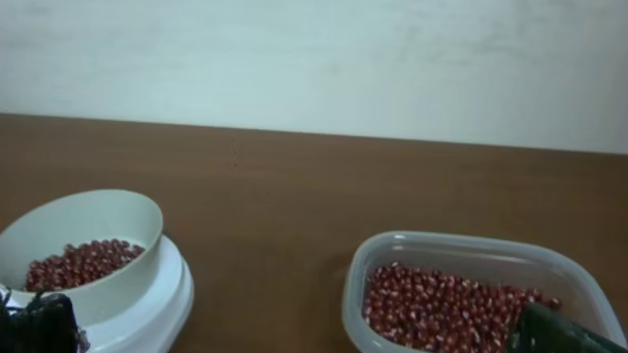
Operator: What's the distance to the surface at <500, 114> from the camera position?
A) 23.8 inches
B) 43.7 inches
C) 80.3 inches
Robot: A)
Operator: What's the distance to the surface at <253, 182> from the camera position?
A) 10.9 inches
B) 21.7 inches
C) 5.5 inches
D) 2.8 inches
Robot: B)
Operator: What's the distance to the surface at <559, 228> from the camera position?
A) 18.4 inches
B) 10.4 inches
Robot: A)
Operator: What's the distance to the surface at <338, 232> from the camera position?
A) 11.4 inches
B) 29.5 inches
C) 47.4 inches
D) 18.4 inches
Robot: D)
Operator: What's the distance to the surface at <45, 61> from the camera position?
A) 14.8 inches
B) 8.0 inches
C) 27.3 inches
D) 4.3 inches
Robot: C)
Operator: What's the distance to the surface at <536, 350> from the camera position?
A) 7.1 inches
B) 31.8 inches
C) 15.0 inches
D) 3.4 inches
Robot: D)
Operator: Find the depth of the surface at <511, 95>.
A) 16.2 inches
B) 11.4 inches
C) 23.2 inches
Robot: C)
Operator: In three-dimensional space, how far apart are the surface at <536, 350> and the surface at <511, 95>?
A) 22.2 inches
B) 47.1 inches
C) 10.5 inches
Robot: A)
